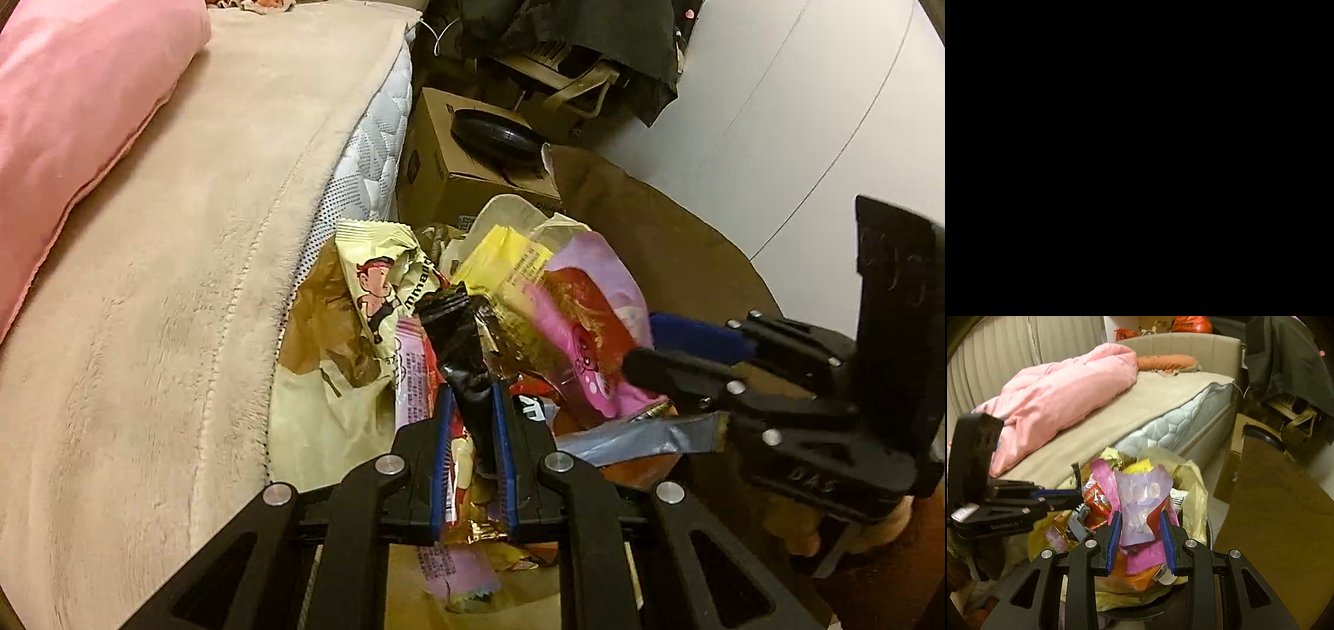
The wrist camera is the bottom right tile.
Which has the larger distance to the camera, the spot at column 1227, row 434 or the pale lilac wrapper at column 1143, row 499?
=> the spot at column 1227, row 434
closest to cam between the spot at column 1263, row 457 and the bag at column 1196, row 485?
=> the bag at column 1196, row 485
What depth does the camera see the pink duvet at column 1063, row 396 at?
=> 0.276 m
depth of the spot at column 1258, row 546
=> 0.115 m
How far away does the spot at column 1067, row 536 sit from the point where this was shot?
=> 0.145 m
Estimate the distance between the camera and the spot at column 1096, row 370.
=> 0.331 m
Measured from the camera, is the spot at column 1169, row 395 farther than the spot at column 1251, row 459? Reply YES or NO.
=> YES
